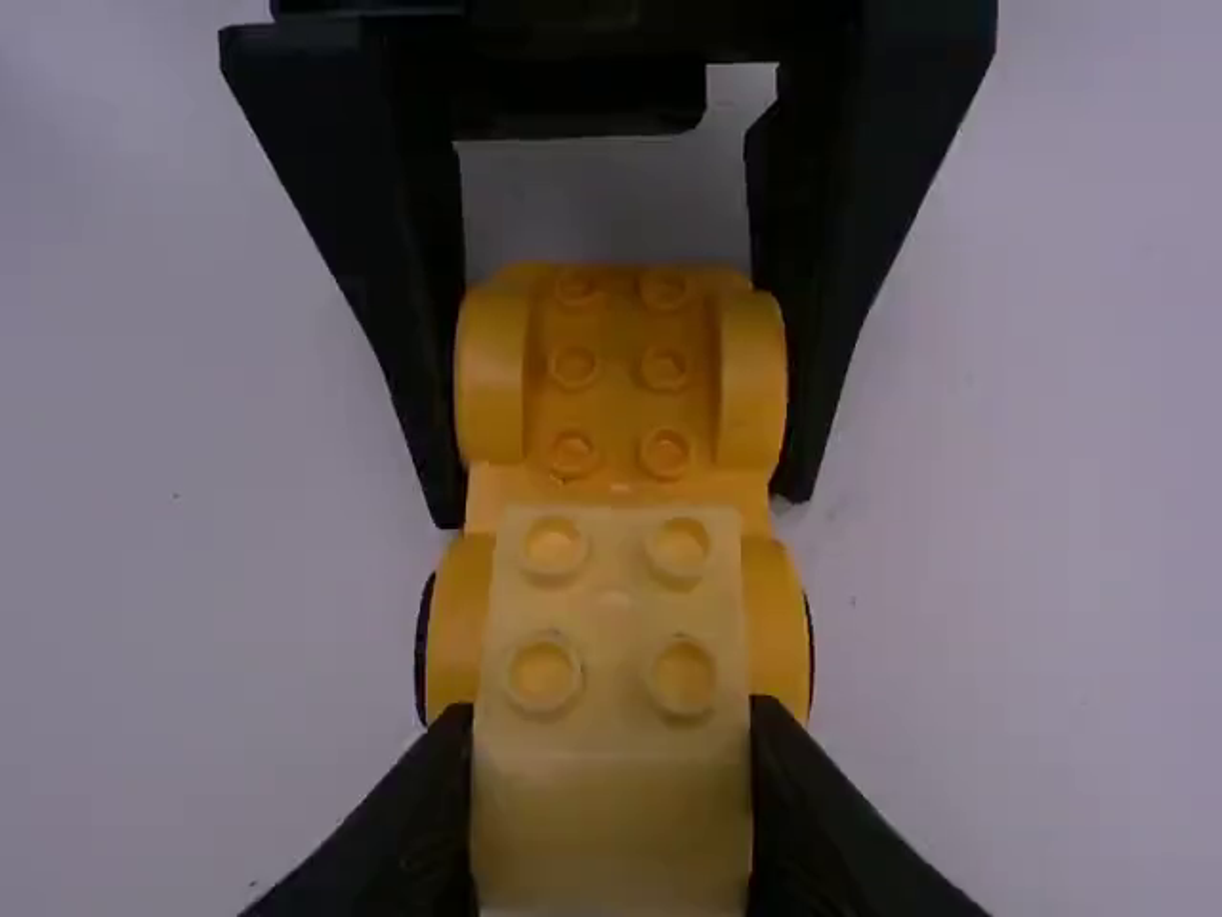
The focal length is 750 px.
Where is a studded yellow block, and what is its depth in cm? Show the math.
Position in the image: (608, 772)
Edge pixels: (476, 709), (747, 709)
Apparent span = 747 - 476 = 271 px
True span ≈ 3.2 cm
Distance from the camera = focal length × true span / apparent span = 750 × 3.2 / 271 = 8.9 cm
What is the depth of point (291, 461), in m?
0.153
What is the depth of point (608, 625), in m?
0.093
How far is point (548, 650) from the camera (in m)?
0.090
